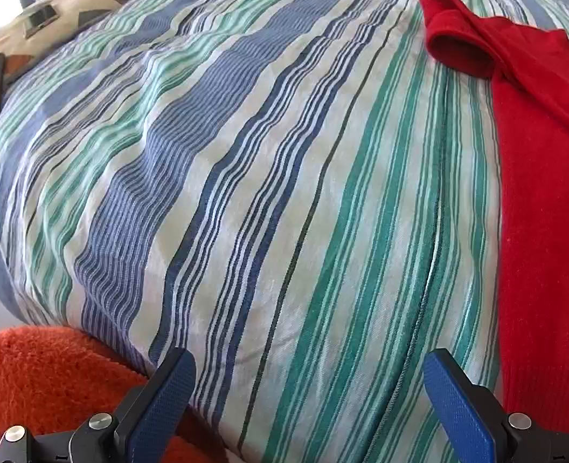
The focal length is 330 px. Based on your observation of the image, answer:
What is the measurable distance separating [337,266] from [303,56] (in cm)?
19.0

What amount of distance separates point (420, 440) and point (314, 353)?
0.07 m

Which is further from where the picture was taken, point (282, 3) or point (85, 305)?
point (282, 3)

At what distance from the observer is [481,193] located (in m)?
0.17

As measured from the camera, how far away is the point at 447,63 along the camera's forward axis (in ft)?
0.78

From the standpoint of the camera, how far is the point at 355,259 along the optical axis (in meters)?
0.15

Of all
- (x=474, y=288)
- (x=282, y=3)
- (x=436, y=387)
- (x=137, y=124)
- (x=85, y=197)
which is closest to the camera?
(x=436, y=387)

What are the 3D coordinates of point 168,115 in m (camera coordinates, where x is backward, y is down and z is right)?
(-0.224, -0.086, -0.085)

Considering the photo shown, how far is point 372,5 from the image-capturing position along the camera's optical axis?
1.054ft

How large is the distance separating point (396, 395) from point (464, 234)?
0.09 m

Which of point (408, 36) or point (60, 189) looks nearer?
point (60, 189)

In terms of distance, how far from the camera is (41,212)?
194mm

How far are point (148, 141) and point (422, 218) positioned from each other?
7.04 inches

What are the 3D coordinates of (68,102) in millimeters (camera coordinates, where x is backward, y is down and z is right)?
(-267, -134, -219)

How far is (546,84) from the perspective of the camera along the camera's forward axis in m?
0.21

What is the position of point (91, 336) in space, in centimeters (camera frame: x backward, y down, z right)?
(-16.6, 5.9, -11.6)

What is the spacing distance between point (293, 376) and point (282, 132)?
0.462 feet

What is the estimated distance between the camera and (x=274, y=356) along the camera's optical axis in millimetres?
142

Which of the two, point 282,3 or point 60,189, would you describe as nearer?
point 60,189

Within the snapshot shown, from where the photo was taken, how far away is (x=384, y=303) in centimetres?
14.2

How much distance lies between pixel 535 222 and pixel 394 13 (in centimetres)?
29.0

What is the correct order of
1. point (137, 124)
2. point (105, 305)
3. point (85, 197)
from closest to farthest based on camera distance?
point (105, 305)
point (85, 197)
point (137, 124)

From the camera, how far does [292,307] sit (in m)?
0.15
